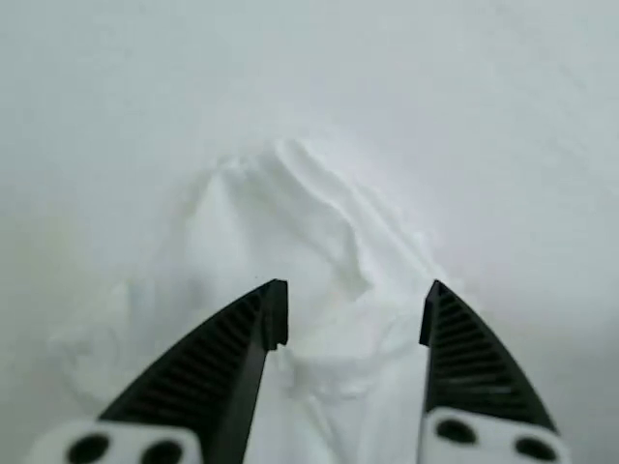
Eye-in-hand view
Measured point to point, the crumpled white shirt seen at (309, 214) and pixel (290, 330) are 5.7 centimeters apart.
The distance between the lens and the crumpled white shirt seen at (309, 214) is 20.6 centimeters.
Pixel (505, 391) sits 8.5 centimeters from the camera.
Measured point to point, pixel (393, 73) and pixel (558, 260) are 11.3 centimeters apart.
The real-world distance between pixel (505, 391) and pixel (609, 24) is approximately 18.6 centimeters.
